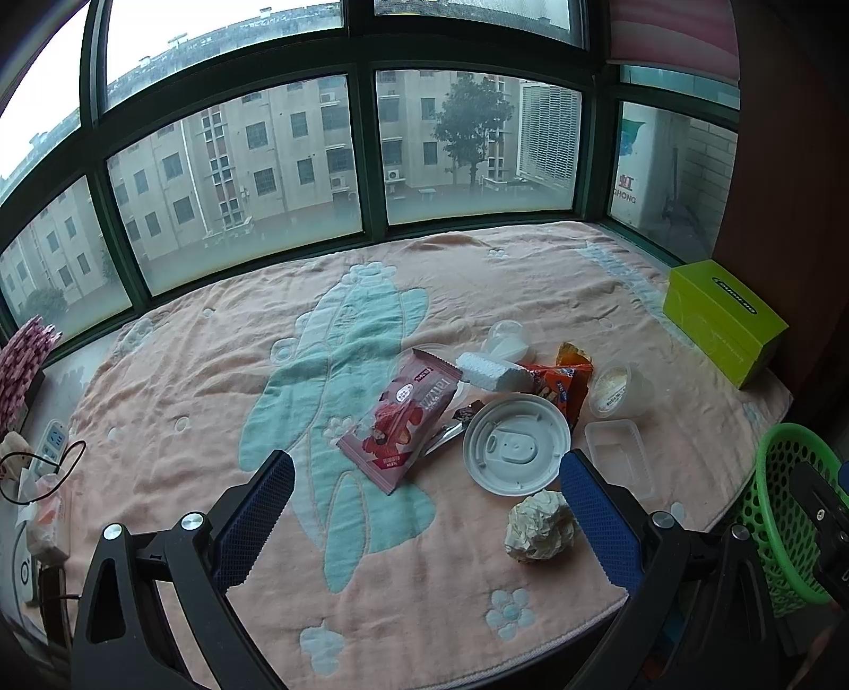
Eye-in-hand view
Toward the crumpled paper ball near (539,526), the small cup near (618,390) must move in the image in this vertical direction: down.
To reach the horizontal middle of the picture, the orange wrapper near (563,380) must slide left.
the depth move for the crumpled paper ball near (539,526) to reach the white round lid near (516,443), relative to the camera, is farther
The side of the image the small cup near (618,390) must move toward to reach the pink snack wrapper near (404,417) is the left.
